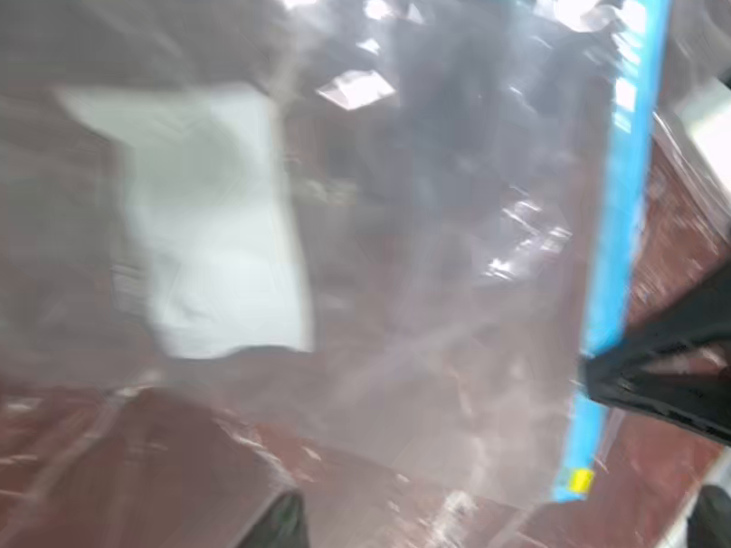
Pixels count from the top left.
The z-distance from the camera to pixel (730,151) is 179 millimeters.
Pixel (132,498) has a depth from the camera of 375 millimeters.
Seen from the camera, pixel (272,515) lies at a depth of 98 millimeters.
The camera sees pixel (18,407) at a depth of 364 millimeters.
The Euclidean distance from pixel (272,515) to pixel (37,404) measures 306 millimeters.
